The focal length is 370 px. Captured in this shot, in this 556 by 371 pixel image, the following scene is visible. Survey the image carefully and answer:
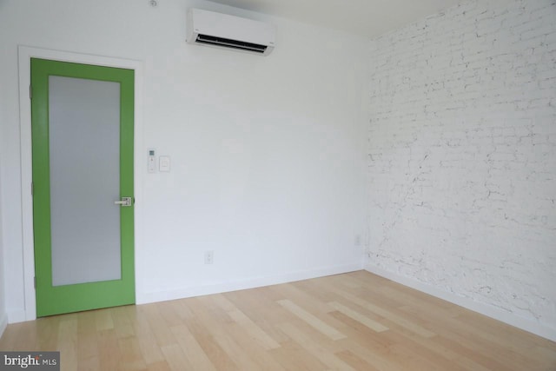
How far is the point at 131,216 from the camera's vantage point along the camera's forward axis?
3.50m

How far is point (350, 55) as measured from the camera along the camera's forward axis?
4695 mm

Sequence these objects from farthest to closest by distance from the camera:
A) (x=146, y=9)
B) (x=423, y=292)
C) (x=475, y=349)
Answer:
(x=423, y=292) > (x=146, y=9) > (x=475, y=349)

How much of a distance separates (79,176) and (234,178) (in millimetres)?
1475

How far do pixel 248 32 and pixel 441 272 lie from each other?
3204 mm

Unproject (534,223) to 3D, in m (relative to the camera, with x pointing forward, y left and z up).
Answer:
(3.15, -2.20, -0.33)

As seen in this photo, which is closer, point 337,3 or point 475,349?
point 475,349

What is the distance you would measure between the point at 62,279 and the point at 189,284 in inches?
45.6

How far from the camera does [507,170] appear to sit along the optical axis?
10.9 feet

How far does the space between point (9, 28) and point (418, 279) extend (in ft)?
15.1

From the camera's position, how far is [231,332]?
10.0ft

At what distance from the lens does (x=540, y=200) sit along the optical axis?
3111 millimetres

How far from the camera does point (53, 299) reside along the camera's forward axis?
325 centimetres

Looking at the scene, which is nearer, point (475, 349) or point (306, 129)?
point (475, 349)

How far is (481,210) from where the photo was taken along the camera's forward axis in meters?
3.54

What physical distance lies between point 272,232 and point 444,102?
7.68ft

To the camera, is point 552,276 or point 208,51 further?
point 208,51

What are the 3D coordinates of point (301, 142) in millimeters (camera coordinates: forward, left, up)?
(4395, -286, 519)

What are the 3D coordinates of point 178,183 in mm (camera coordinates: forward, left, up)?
(3693, 1000, 17)

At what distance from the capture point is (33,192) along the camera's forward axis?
124 inches

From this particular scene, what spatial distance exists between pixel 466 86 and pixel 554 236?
5.25ft

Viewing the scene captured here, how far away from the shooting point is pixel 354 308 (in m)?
3.63

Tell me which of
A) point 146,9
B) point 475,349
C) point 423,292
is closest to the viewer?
point 475,349
